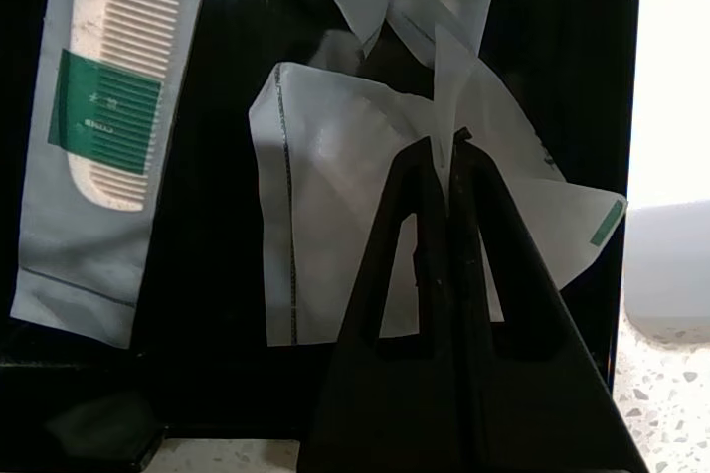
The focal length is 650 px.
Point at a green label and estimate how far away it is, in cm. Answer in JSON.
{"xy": [105, 96], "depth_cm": 17.6}
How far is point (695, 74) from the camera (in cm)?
16.1
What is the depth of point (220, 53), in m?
0.174
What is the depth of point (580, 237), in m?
0.150
